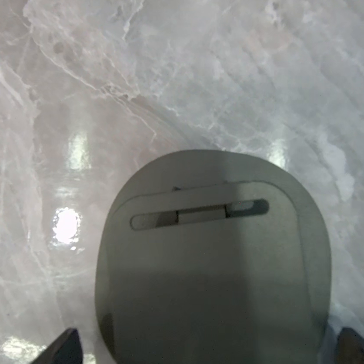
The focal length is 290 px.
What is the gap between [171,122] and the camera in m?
0.116

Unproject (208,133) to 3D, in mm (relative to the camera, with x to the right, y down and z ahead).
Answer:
(11, -18, 113)

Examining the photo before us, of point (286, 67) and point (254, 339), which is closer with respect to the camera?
point (254, 339)

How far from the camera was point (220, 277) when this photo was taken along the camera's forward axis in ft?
0.293

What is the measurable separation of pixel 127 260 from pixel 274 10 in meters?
0.105

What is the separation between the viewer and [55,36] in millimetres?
129

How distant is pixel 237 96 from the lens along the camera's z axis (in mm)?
113

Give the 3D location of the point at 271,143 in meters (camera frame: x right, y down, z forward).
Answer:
(0.035, -0.014, 0.109)

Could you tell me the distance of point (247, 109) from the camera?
0.367 ft

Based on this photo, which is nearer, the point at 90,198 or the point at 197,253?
the point at 197,253

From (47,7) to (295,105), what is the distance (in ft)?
0.369

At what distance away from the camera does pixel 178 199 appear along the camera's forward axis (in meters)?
0.093

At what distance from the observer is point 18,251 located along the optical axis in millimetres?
121

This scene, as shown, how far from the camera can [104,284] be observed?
0.372ft

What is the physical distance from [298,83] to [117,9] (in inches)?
3.17

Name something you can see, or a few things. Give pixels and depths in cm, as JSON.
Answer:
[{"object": "grey folded phone stand", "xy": [207, 260], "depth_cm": 9.0}]
